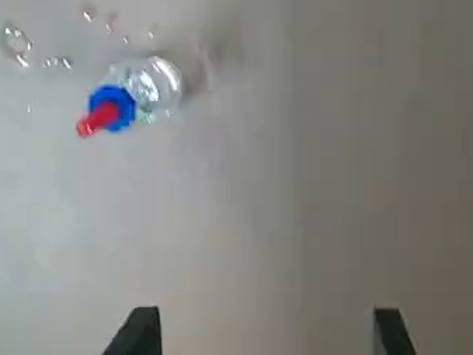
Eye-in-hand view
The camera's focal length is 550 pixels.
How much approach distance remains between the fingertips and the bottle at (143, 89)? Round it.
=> About 11 in along the axis.
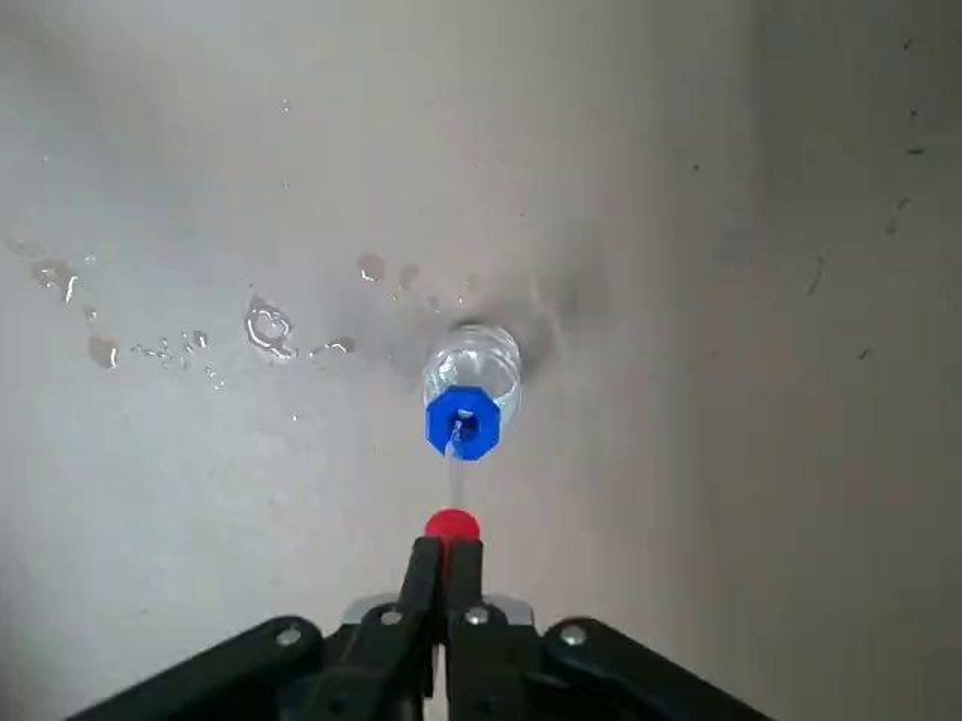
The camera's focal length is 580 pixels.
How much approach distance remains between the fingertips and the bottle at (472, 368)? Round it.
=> About 6 in along the axis.
